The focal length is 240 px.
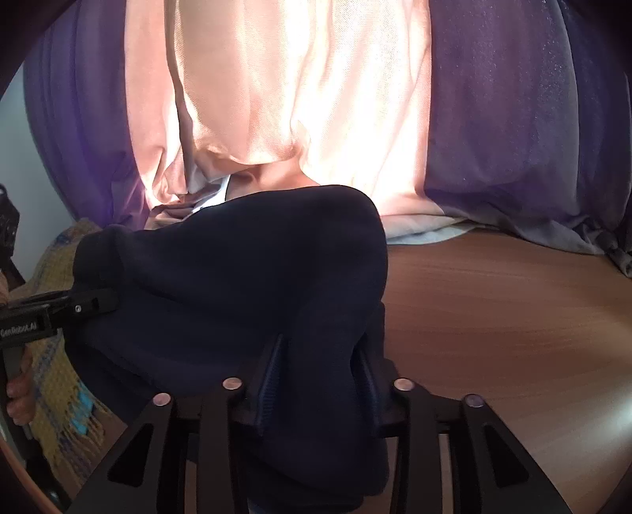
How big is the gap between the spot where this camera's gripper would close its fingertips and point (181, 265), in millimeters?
93

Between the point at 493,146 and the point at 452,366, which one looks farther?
the point at 493,146

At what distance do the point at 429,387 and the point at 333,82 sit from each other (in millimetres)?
315

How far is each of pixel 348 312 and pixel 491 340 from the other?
0.691 ft

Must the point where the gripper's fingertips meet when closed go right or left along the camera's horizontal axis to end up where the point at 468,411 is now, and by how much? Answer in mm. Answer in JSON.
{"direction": "right", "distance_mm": 46}

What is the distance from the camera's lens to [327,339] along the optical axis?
102 mm

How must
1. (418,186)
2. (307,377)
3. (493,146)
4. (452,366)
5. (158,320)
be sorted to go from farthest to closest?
1. (418,186)
2. (493,146)
3. (452,366)
4. (158,320)
5. (307,377)

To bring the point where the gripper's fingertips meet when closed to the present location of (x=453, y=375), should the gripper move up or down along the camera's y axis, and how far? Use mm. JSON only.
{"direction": "down", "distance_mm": 68}

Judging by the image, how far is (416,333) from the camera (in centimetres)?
23.5

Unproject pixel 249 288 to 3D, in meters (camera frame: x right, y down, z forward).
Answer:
(-0.039, 0.011, 0.130)

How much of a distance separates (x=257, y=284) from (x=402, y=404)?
0.095 metres

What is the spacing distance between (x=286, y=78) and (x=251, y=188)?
0.201 m

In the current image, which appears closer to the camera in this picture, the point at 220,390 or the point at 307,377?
the point at 220,390

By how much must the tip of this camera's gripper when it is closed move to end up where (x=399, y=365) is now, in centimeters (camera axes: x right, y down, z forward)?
(7.5, 5.7, 8.2)

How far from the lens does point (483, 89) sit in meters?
0.193

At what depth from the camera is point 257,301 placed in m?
0.129

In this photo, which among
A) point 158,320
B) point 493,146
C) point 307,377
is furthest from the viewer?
point 493,146

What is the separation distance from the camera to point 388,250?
340mm

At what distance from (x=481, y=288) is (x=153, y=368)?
342 millimetres

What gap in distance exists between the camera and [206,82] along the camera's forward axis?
0.186m

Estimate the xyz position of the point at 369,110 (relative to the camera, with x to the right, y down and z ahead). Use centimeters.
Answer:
(5.4, -17.1, 21.9)

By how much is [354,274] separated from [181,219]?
45.4 cm

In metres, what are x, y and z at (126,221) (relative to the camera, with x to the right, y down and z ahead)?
(-0.436, -0.105, 0.410)

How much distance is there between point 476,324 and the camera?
0.753ft

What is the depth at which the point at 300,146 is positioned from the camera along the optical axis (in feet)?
0.948

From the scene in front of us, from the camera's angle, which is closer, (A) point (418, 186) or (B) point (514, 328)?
(B) point (514, 328)

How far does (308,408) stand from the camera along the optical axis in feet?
0.288
